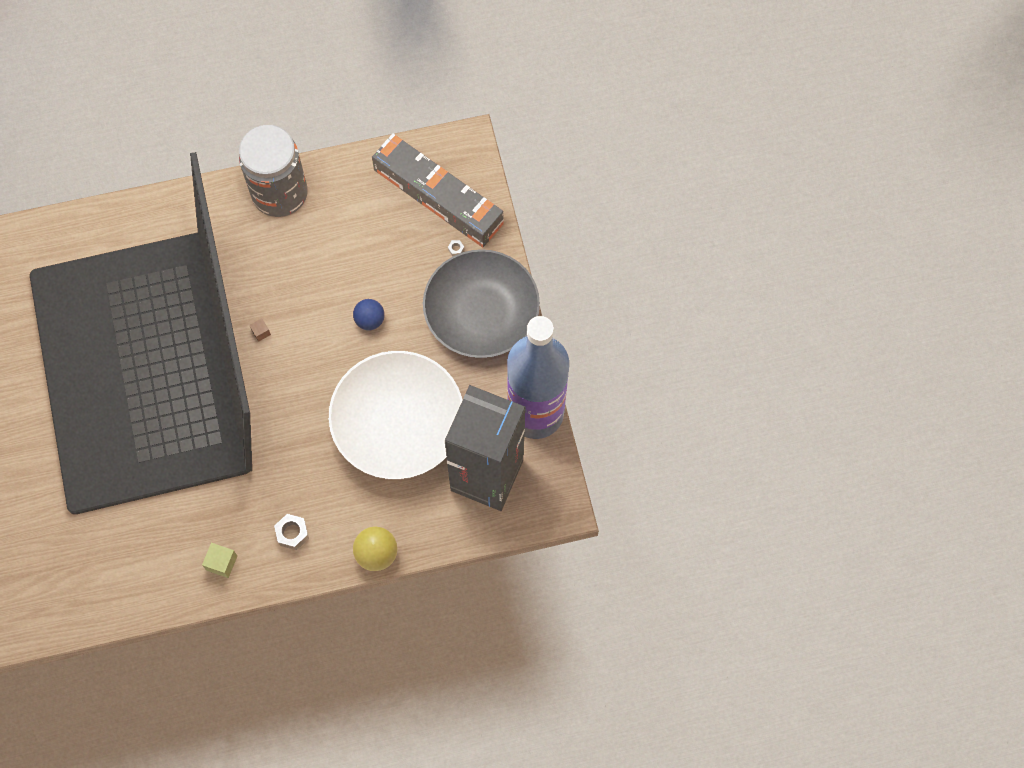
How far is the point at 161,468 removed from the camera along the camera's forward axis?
2.043 metres

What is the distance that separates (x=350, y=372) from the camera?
80.66 inches

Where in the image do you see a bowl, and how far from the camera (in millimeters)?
(480, 303), 2132 millimeters

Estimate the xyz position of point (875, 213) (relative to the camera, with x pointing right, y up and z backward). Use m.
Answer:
(0.681, 0.319, -2.925)

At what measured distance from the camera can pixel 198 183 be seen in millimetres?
1944

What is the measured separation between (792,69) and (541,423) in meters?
1.315

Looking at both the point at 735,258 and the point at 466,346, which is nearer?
the point at 466,346

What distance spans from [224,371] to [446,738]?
0.838 meters

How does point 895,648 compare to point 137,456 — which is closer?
point 137,456

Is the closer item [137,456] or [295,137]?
[137,456]

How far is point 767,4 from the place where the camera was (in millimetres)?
3077

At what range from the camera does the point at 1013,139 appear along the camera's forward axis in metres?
2.978

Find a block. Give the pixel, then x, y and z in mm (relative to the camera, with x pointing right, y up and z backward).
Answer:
(260, 329), at (-338, 73, -2101)

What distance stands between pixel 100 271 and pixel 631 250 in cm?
109.7

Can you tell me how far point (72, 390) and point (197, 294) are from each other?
0.209 meters

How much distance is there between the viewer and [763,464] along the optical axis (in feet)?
9.051

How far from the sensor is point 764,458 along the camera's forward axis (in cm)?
276.3

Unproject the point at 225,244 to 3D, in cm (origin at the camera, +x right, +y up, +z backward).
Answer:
(-39.7, 19.3, -216.5)

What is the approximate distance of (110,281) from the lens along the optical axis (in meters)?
2.132
